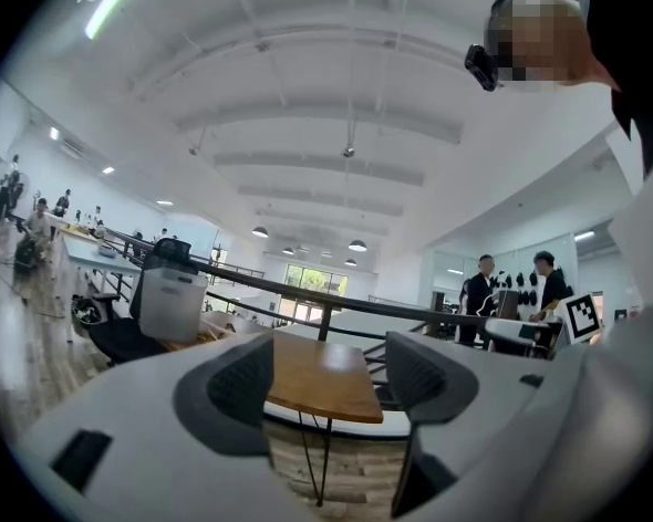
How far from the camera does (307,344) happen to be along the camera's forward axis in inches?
34.78

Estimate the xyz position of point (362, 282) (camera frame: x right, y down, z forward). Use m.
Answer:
(1.457, 0.885, 6.677)

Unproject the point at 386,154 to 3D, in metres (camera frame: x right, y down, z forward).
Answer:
(1.171, -2.075, 2.785)

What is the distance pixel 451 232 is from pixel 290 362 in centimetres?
293.5

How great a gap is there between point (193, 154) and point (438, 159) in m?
4.717

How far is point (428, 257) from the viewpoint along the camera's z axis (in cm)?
348.2

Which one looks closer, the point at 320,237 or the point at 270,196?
the point at 270,196

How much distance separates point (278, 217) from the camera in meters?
6.021

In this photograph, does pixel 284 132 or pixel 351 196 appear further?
pixel 351 196

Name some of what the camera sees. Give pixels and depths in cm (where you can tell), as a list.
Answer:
- container (173,301)
- table (322,380): 53.2 cm

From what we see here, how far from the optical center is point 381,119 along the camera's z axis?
1930mm

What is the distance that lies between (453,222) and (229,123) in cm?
428.1

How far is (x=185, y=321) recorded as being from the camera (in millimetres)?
490

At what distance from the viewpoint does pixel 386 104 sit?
175.2 cm

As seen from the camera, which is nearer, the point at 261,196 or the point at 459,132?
the point at 459,132

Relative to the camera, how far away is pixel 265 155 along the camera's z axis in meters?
3.504

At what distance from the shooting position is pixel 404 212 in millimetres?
4513

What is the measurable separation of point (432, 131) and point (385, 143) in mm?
853
